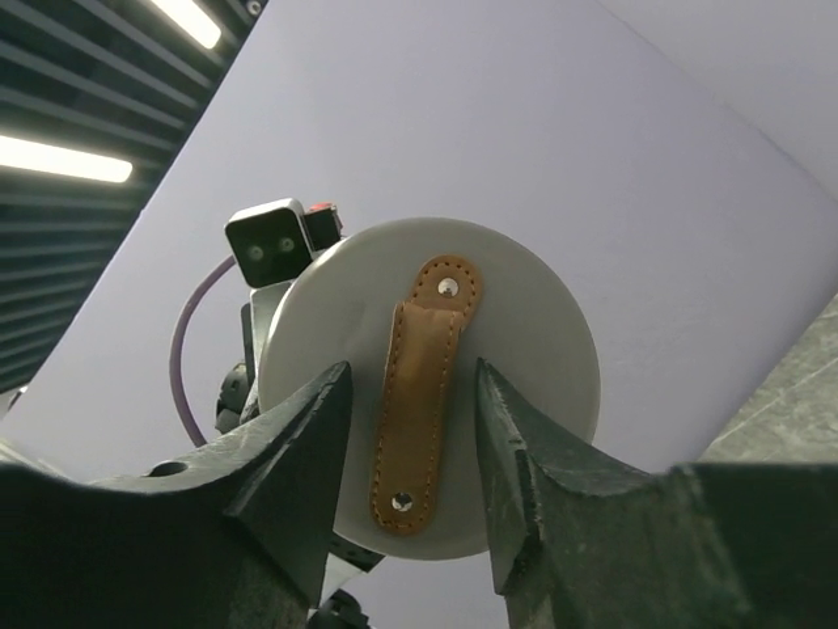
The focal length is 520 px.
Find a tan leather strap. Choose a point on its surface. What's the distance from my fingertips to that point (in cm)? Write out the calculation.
Where the fingertips would meet: pixel (410, 375), depth ≈ 14.9 cm
Tan leather strap: pixel (428, 321), depth ≈ 14.3 cm
Ahead = object depth - fingertip depth = 14.3 - 14.9 = -0.6 cm
Right of the fingertips ≈ 0.5 cm
Down from the fingertips ≈ -1.6 cm
Straight-line distance = √(ahead² + right² + down²) = √((-0.6)² + 0.5² + (-1.6)²) = 1.8 cm
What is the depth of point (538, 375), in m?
0.150
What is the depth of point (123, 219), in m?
3.310
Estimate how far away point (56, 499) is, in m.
0.038
